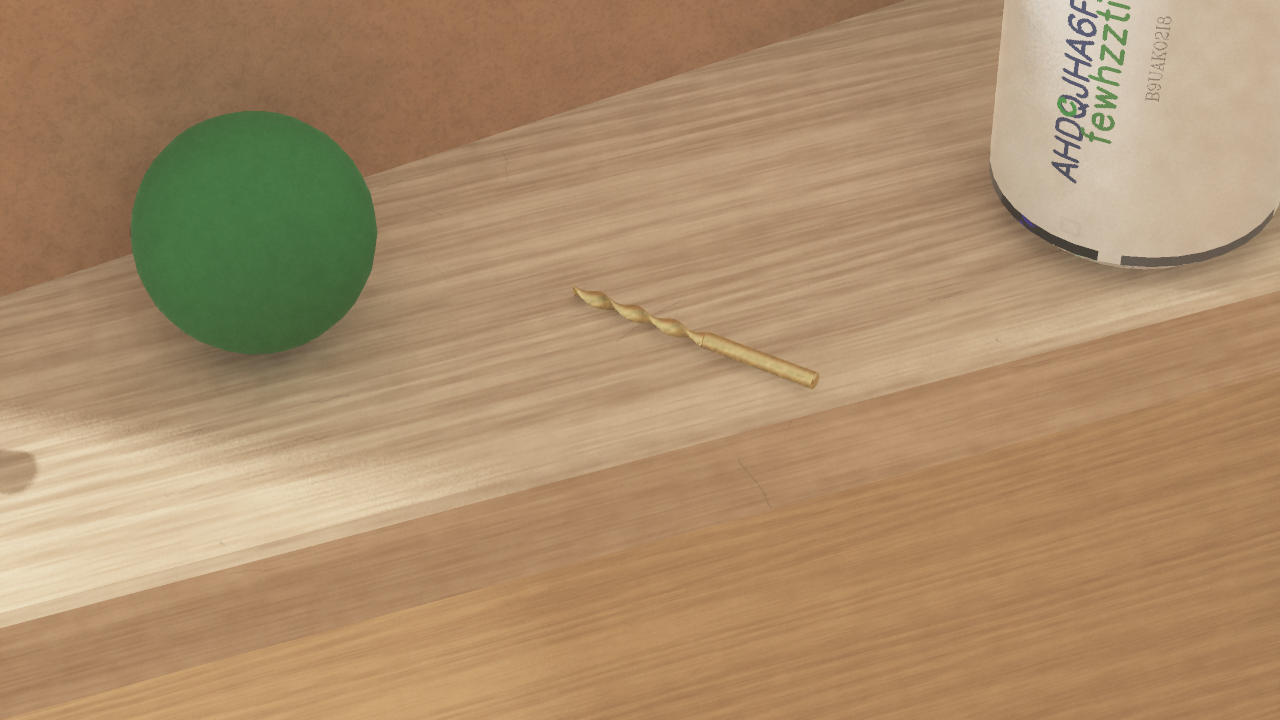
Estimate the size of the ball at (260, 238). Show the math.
Physical size ≈ 4.9 cm
Edge pixels: (167, 145), (340, 318)
Size in pixels = sqrt((340 - 167)^2 + (318 - 145)^2) = 245 px
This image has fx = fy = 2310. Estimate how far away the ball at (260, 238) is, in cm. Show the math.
Depth = focal length * physical size / size in pixels = 2310 * 4.9 / 245 = 46.2 cm
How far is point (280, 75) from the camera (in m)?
0.51
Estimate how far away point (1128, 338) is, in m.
0.49
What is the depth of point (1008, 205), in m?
0.51
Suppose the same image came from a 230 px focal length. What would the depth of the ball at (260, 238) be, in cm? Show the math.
Depth = focal length * physical size / size in pixels = 230 * 4.9 / 245 = 4.6 cm
